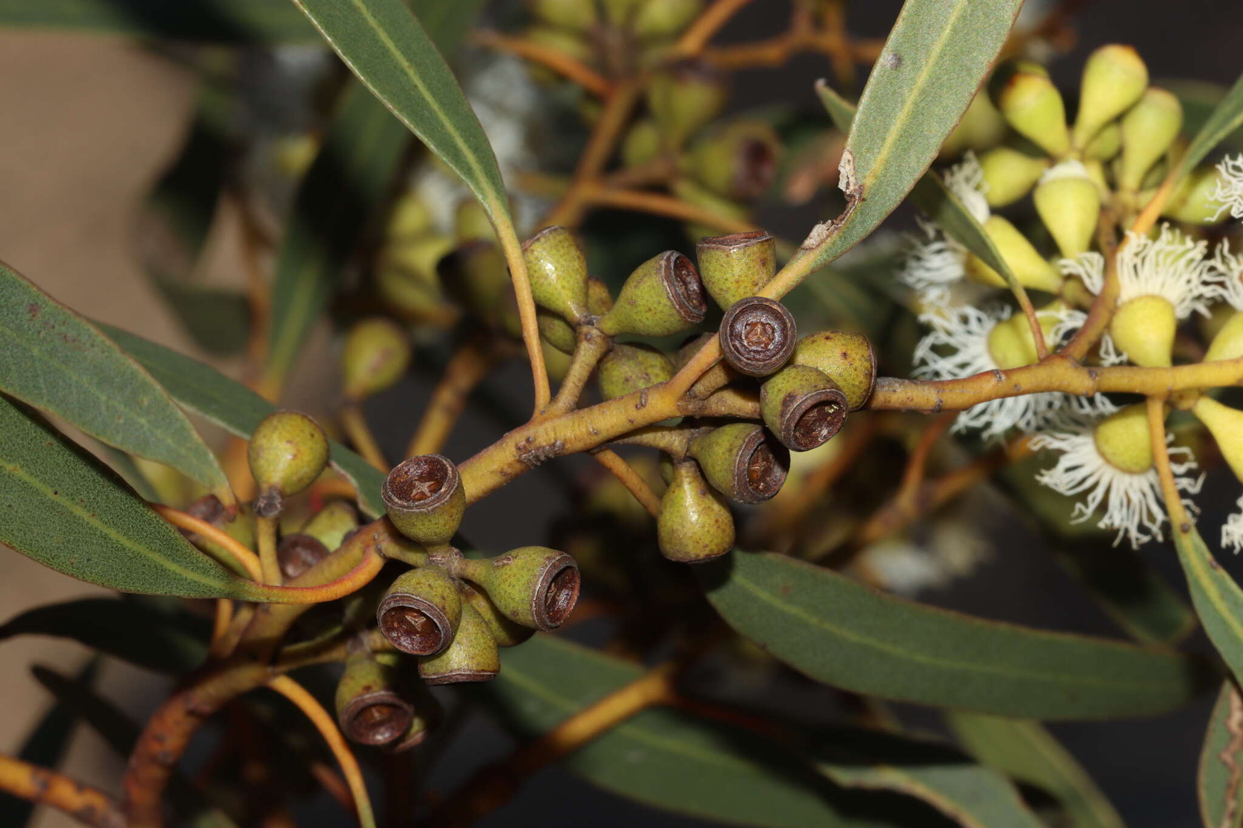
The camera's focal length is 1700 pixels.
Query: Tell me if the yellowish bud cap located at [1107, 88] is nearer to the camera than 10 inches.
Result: yes
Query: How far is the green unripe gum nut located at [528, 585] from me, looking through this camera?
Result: I'd say 12.0 centimeters.
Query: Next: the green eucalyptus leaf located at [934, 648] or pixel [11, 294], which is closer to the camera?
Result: It's pixel [11, 294].
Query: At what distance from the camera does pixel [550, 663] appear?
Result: The depth is 18.0 centimeters.
